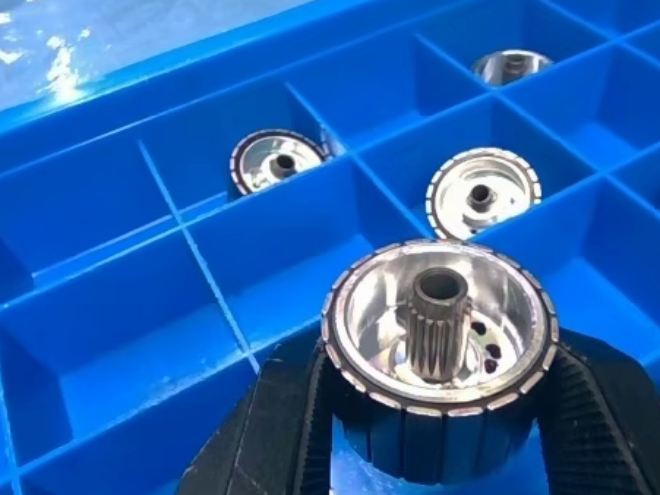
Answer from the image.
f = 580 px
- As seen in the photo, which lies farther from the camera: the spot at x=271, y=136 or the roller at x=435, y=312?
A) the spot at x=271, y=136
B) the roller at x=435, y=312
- A) the spot at x=271, y=136
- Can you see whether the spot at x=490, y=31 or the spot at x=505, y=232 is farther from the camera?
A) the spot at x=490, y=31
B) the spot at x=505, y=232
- A) the spot at x=490, y=31
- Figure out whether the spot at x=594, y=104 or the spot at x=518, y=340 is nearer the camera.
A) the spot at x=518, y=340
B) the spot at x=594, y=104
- A) the spot at x=518, y=340
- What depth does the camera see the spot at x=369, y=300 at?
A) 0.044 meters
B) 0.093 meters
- B) 0.093 meters
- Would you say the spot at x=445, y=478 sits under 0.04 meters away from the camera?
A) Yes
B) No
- B) No
